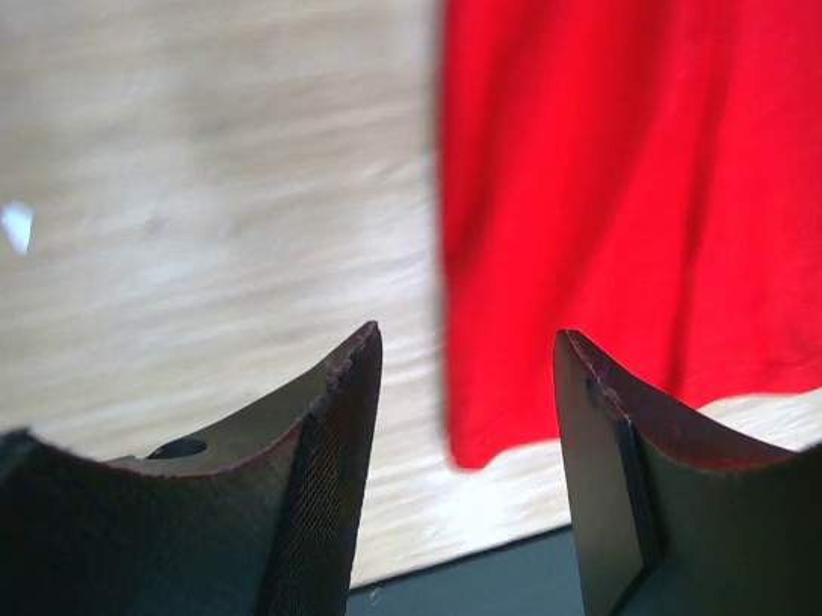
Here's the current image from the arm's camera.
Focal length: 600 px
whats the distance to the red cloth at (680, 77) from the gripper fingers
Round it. 0.16 m
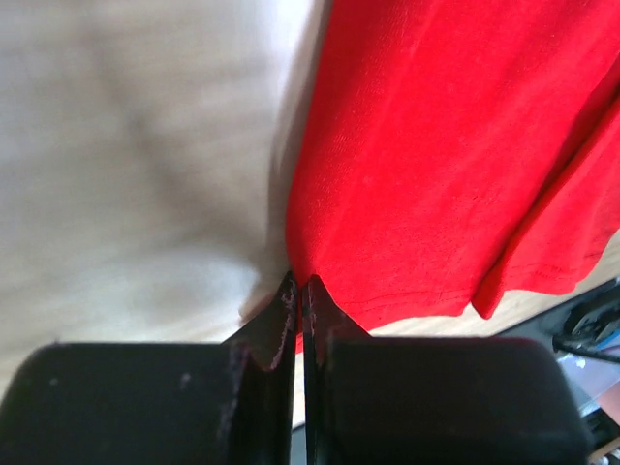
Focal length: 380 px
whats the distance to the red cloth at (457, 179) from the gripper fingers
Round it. 0.08 m
